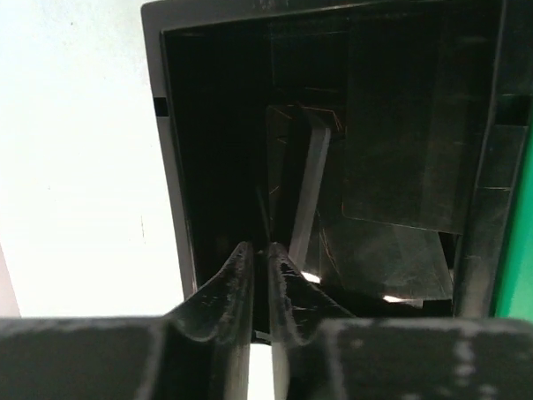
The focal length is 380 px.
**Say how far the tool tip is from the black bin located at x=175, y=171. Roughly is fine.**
5 cm

